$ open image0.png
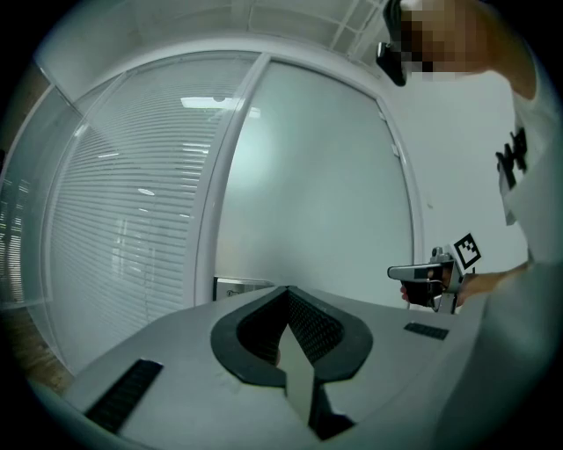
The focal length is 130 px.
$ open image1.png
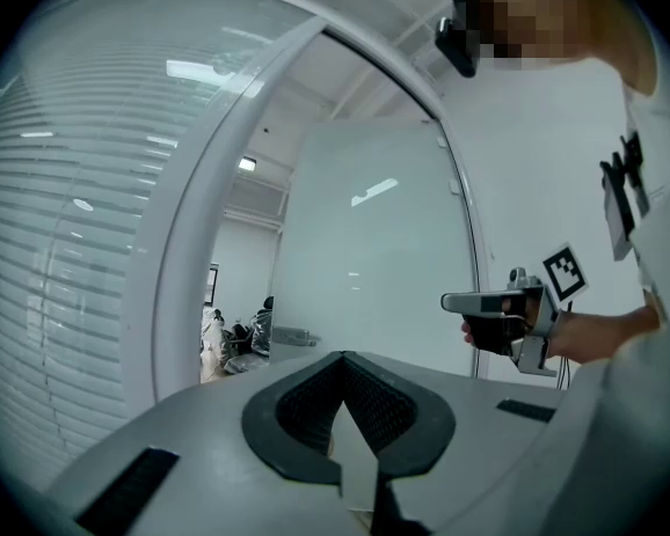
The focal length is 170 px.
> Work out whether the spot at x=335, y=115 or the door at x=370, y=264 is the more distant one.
the spot at x=335, y=115
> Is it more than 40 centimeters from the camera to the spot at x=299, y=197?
yes
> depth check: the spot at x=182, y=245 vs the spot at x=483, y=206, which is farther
the spot at x=483, y=206
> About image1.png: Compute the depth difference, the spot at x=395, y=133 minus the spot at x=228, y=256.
-262.5 centimeters
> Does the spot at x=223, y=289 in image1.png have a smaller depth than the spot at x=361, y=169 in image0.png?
no
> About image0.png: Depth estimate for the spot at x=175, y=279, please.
28.1 centimeters
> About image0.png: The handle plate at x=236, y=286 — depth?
33.8 centimeters
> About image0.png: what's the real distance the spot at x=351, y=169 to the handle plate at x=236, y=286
58.9 centimeters
